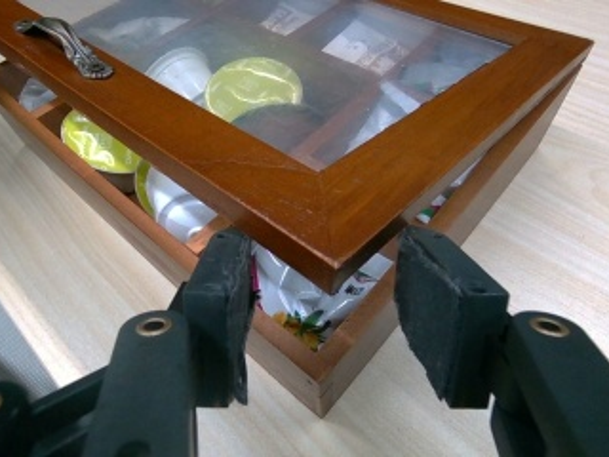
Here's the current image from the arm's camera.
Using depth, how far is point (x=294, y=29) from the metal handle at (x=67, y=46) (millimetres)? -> 125mm
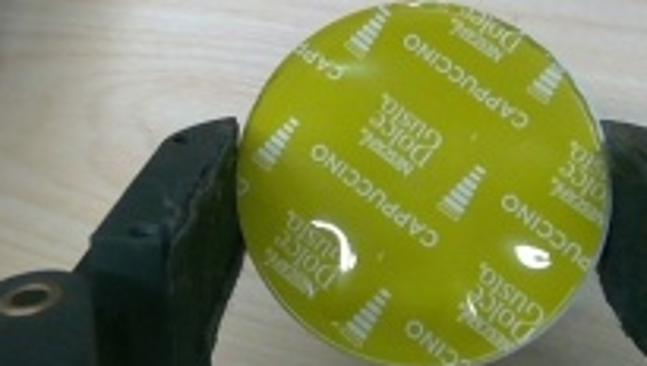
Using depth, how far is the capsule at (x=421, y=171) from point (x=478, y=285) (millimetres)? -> 16mm
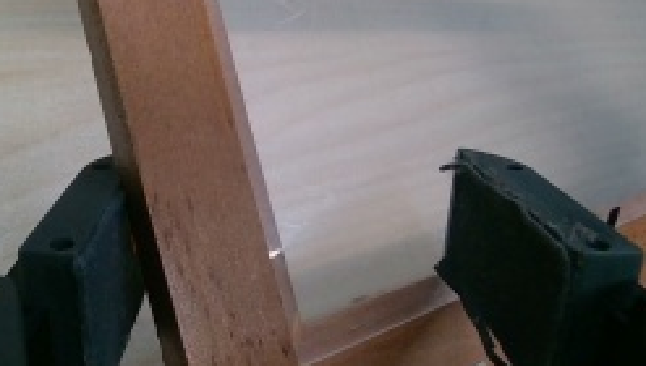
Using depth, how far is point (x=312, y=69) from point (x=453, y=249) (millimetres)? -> 122mm
